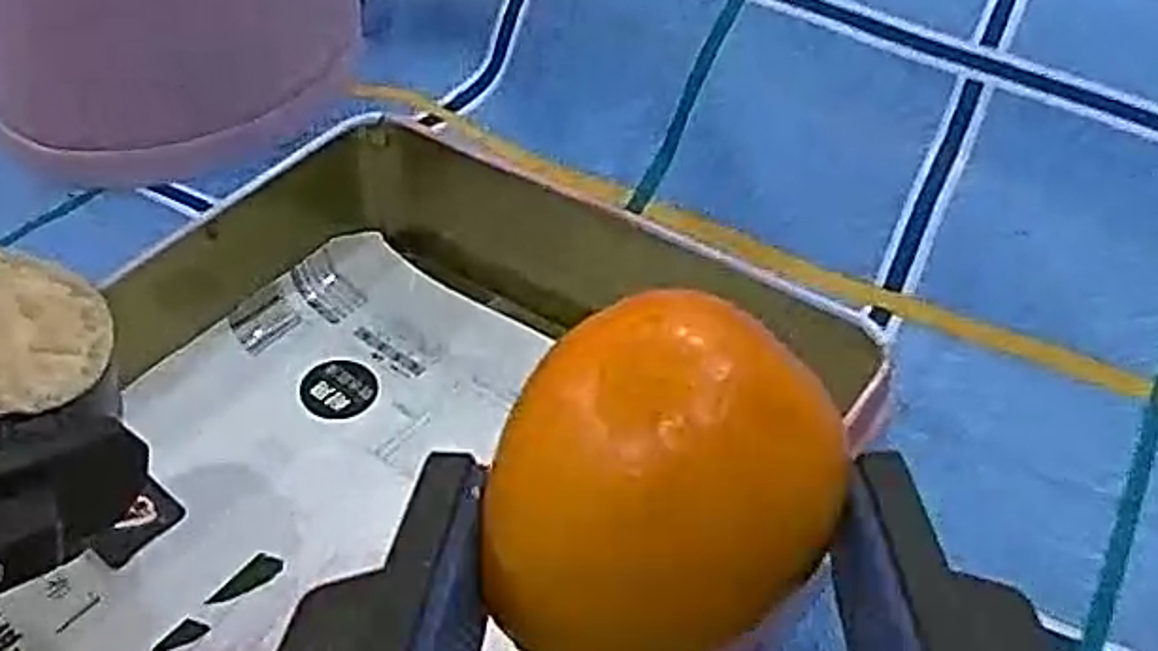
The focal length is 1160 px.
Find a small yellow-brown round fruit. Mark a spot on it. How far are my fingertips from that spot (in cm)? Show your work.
Where the fingertips would meet: at (666, 506), depth ~ 12.9 cm
Small yellow-brown round fruit: at (666, 484), depth ~ 10.0 cm
Ahead = object depth - fingertip depth = 10.0 - 12.9 = -2.9 cm
Right of the fingertips ~ 0.0 cm
Down from the fingertips ~ -1.0 cm
Straight-line distance = sqrt(ahead**2 + right**2 + down**2) = sqrt((-2.9)**2 + 0.0**2 + (-1.0)**2) = 3.1 cm
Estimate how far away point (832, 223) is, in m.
0.317
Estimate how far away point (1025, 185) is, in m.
0.310
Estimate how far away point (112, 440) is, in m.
0.160
